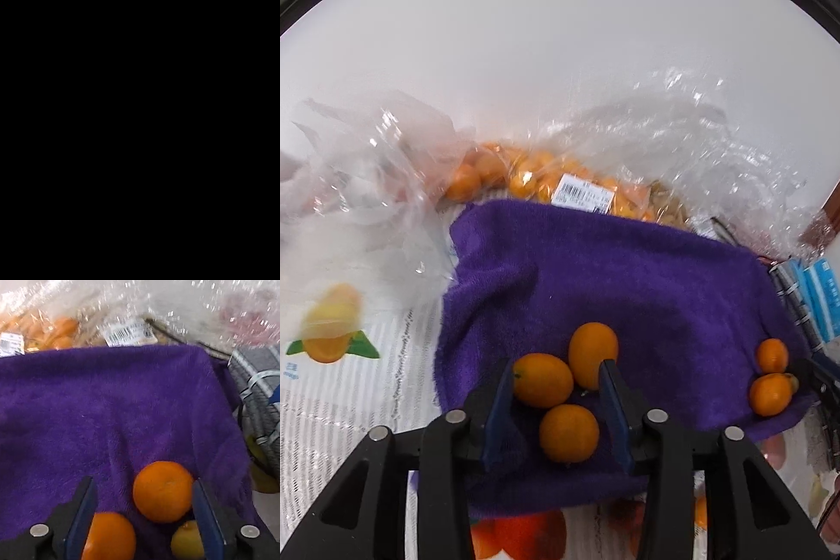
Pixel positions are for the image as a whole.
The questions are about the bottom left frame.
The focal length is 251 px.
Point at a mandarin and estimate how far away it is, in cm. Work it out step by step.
Location: (163, 492)
Opposite edges: (158, 523), (166, 461)
Apparent size = √((166 − 158)² + (523 − 461)²) = 63 px
Actual size ≈ 4.0 cm
Depth = focal length × actual size ÷ apparent size = 251 × 4.0 ÷ 63 = 15.9 cm
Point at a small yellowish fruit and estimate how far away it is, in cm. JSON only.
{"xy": [188, 542], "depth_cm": 13.1}
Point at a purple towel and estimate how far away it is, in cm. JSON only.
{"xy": [74, 403], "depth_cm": 23.5}
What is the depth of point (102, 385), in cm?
24.6
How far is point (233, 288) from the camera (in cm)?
27.4
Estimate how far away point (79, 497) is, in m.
0.096
